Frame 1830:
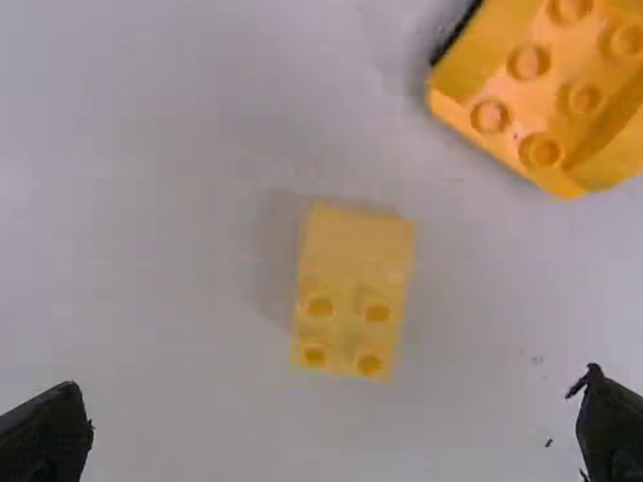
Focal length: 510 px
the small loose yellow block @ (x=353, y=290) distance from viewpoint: 15.1 centimeters
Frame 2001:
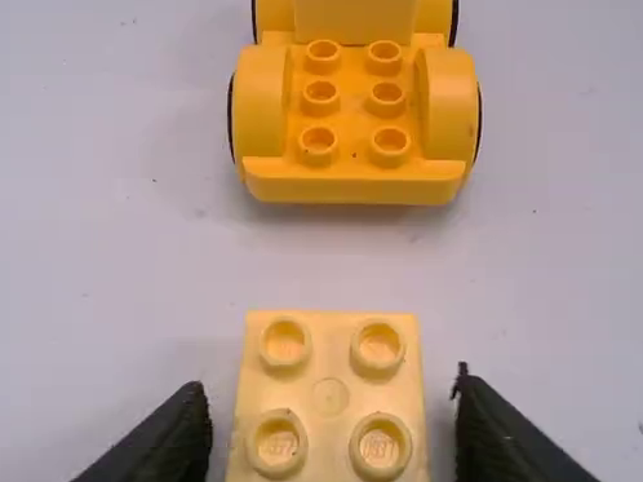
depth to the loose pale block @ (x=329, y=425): 8.3 centimeters
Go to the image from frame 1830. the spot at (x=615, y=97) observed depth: 12.9 centimeters
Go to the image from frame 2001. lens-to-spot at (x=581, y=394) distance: 10.5 centimeters
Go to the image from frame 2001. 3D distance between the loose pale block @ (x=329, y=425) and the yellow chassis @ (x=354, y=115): 7.0 centimeters
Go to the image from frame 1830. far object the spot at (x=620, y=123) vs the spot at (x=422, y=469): The spot at (x=422, y=469)
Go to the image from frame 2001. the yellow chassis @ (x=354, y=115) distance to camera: 11.9 centimeters
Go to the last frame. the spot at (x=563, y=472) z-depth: 6.1 centimeters
